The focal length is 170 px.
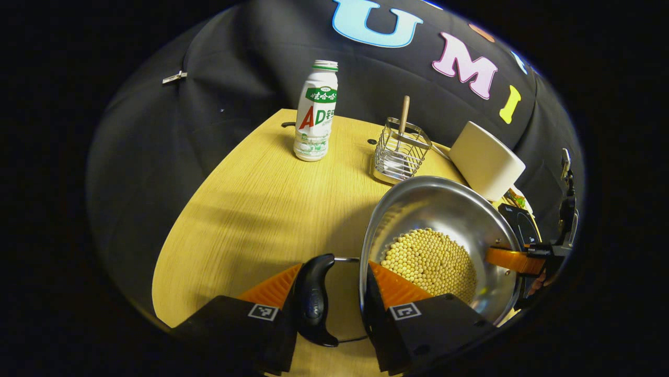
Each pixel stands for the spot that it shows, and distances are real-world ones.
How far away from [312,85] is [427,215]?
0.876 ft

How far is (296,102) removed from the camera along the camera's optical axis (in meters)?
0.479

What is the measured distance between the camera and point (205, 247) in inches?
5.33

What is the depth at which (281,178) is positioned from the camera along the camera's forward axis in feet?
0.798

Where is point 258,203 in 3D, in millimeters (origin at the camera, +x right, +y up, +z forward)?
(-102, -16, 202)

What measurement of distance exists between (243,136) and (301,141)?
43.7 cm

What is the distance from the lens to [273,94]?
446 mm

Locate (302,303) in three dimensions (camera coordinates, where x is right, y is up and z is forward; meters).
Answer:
(-0.021, -0.076, 0.079)

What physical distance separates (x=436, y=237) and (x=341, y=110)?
0.543 metres

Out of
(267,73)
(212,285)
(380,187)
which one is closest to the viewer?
(212,285)

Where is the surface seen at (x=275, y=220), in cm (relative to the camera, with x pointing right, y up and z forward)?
(-7.5, -3.8, 19.0)

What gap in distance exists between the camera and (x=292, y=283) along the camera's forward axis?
10.0 centimetres

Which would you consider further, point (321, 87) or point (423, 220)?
point (423, 220)

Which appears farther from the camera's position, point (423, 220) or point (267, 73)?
point (267, 73)

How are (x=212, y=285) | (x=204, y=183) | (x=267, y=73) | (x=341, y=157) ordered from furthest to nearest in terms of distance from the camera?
(x=267, y=73) → (x=341, y=157) → (x=204, y=183) → (x=212, y=285)

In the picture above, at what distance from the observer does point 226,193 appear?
0.647ft

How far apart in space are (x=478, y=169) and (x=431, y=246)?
1.005ft

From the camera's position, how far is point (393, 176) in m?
0.278

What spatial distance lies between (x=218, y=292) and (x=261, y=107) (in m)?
0.597

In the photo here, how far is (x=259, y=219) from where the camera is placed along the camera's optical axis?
18.5 centimetres

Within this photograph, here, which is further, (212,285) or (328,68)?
(328,68)

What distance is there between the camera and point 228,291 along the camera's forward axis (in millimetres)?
111

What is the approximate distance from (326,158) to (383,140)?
0.110 meters
